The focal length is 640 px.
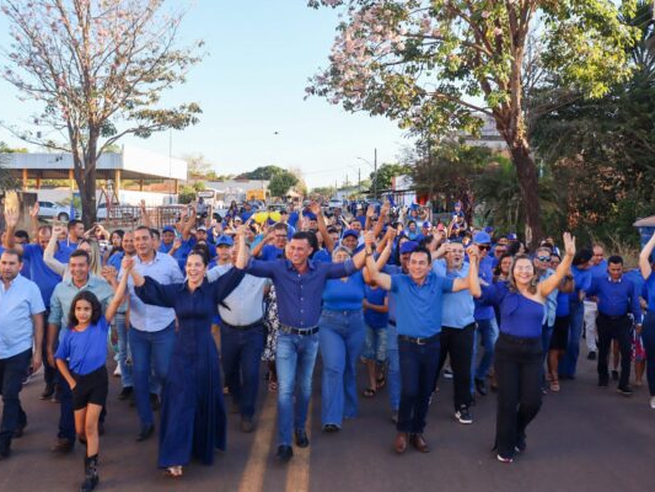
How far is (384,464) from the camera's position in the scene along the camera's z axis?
17.0 ft

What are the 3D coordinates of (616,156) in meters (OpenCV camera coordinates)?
(9.30, -2.87, 20.70)

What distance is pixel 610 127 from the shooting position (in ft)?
66.3

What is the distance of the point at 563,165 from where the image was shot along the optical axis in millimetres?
21492

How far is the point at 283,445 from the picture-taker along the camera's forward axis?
17.1ft

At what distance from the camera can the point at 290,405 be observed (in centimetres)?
531

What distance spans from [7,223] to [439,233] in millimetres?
4572

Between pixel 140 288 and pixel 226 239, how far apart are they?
226 centimetres

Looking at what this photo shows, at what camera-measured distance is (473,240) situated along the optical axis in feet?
25.9

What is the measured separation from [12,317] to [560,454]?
4.77 metres

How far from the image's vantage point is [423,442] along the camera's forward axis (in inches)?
216

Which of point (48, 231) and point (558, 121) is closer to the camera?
point (48, 231)

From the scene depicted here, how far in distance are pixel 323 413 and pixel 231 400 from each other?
138 cm

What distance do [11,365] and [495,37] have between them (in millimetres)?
12081

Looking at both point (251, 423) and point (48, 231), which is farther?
point (48, 231)

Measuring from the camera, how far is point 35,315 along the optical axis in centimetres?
543

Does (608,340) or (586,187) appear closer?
(608,340)

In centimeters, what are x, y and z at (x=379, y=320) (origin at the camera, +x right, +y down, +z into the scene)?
(58, 83, 715)

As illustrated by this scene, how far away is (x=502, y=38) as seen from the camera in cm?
1380

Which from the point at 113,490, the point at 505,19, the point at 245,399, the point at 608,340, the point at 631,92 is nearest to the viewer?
the point at 113,490

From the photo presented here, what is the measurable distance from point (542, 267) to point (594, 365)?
89.6 inches

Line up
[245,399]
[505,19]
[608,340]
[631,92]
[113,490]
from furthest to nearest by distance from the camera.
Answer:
[631,92]
[505,19]
[608,340]
[245,399]
[113,490]

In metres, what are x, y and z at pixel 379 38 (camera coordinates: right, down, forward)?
(1.12, -4.48, 13.83)
